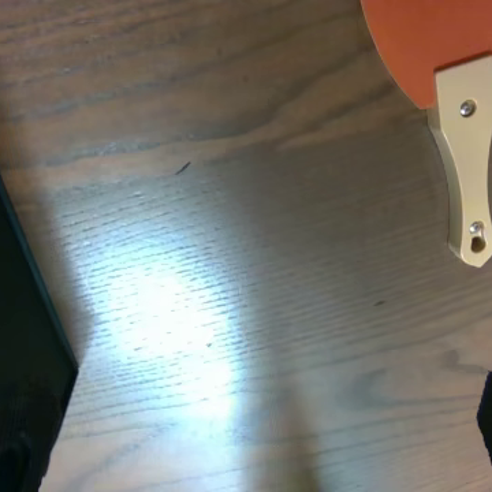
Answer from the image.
Which way should you move, and how far in each direction, so you point directly at the orange scraper?
0.095 meters right; 0.072 meters up
how much further forward from the fingertips to the orange scraper
approx. 0.182 meters
